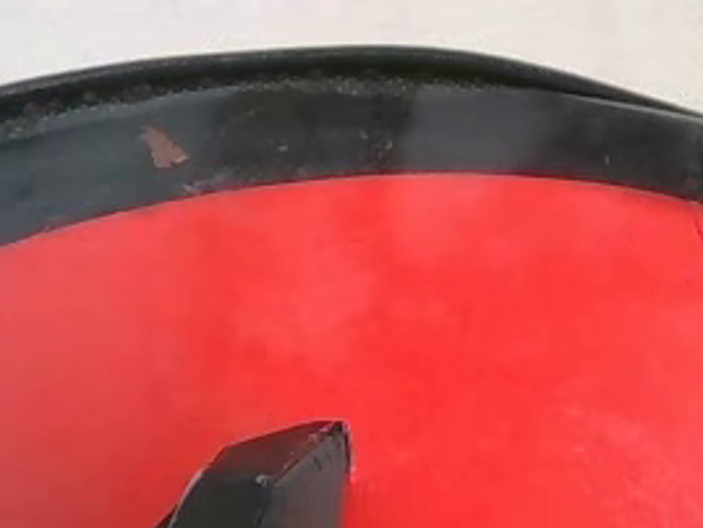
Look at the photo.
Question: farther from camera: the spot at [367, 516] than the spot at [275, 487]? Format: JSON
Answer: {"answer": true}

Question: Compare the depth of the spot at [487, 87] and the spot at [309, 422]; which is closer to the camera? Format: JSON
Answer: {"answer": "spot at [309, 422]"}

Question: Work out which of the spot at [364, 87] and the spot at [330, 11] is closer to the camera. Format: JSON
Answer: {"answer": "spot at [364, 87]"}

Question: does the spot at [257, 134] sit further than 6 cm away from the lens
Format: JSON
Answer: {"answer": true}

